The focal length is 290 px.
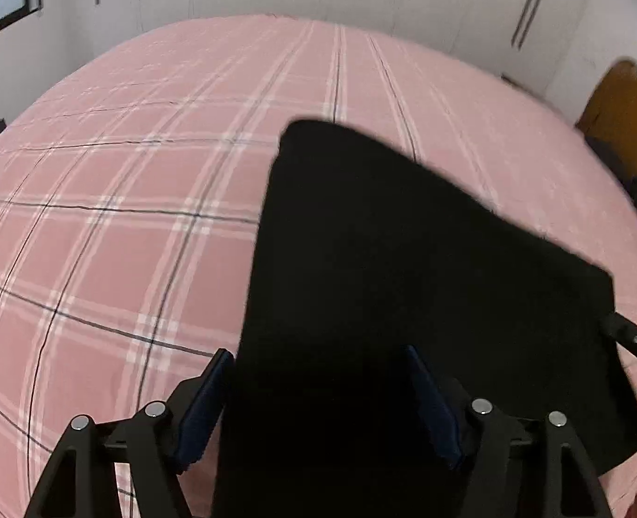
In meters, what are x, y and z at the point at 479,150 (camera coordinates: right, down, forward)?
(0.219, -0.152, 0.328)

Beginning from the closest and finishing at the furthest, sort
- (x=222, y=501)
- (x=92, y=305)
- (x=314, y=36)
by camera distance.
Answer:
(x=222, y=501) → (x=92, y=305) → (x=314, y=36)

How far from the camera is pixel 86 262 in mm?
154

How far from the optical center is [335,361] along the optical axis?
128mm

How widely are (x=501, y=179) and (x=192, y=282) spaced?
14.06 inches

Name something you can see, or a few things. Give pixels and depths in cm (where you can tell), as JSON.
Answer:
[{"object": "wooden headboard", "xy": [635, 110]}, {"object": "pink plaid bed", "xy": [108, 204], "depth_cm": 18.5}, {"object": "black pants", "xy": [411, 251], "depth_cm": 17.6}]

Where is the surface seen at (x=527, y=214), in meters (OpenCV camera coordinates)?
(0.248, -0.056, 0.271)

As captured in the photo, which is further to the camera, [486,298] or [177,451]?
[486,298]

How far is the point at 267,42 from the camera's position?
0.472m

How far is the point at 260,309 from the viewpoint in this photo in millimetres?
138

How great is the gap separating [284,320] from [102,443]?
0.100 metres

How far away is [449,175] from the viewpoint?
270 mm

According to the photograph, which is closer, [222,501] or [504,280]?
[222,501]

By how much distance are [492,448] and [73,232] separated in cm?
27.4

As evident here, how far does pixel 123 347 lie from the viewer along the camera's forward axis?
132 millimetres

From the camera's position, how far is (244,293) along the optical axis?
164 mm

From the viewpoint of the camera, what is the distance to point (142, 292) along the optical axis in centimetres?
15.2

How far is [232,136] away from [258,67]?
213 mm
